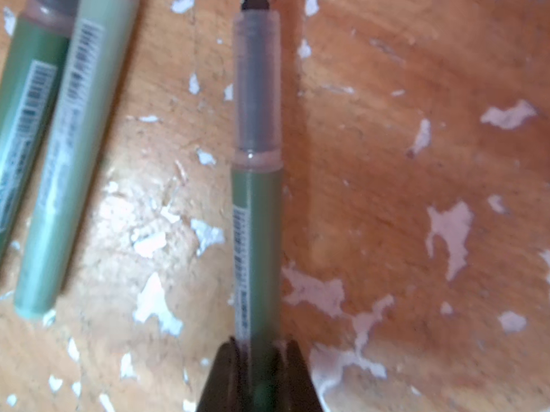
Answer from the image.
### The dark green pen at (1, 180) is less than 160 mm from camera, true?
yes

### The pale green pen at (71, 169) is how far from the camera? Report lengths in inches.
approximately 3.6 in

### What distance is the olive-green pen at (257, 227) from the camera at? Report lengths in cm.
approximately 8.4 cm

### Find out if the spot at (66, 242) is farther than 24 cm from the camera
no

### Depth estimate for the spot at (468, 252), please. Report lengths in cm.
approximately 10.0 cm

